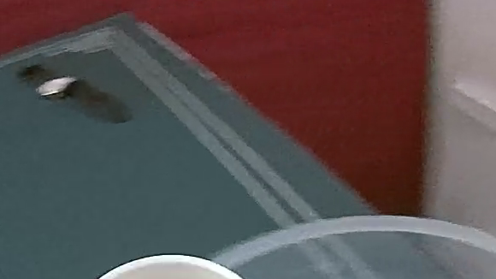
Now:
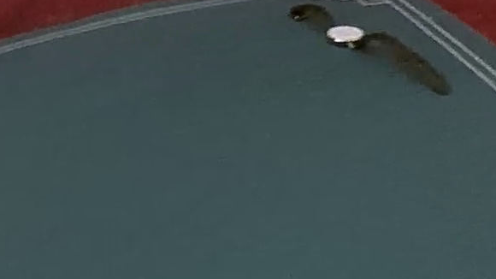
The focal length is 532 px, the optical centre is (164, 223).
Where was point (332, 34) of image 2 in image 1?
[41, 89]
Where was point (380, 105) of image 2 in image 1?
[68, 145]
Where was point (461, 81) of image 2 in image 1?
[142, 108]
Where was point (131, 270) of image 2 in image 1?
out of view
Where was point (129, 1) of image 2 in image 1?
out of view
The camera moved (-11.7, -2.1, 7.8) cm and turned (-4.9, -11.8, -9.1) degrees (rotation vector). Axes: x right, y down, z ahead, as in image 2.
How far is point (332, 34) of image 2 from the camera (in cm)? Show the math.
In image 1: (41, 89)
Lens distortion: too large to triangulate
Estimated depth ~ 39.1 cm
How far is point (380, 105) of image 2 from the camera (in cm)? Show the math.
In image 1: (68, 145)
Lens distortion: too large to triangulate
Estimated depth ~ 31.7 cm
